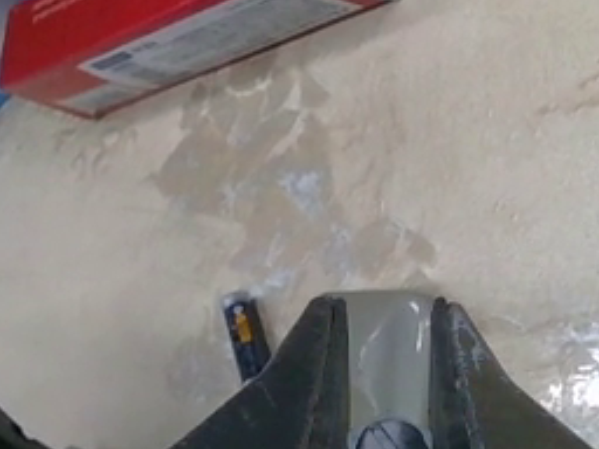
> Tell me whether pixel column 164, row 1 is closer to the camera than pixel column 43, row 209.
Yes.
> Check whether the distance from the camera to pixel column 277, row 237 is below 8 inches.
No.
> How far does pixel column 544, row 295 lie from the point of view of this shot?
8.9 inches.
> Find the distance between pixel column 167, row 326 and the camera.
13.7 inches.
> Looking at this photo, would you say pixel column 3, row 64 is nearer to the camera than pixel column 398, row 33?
No.
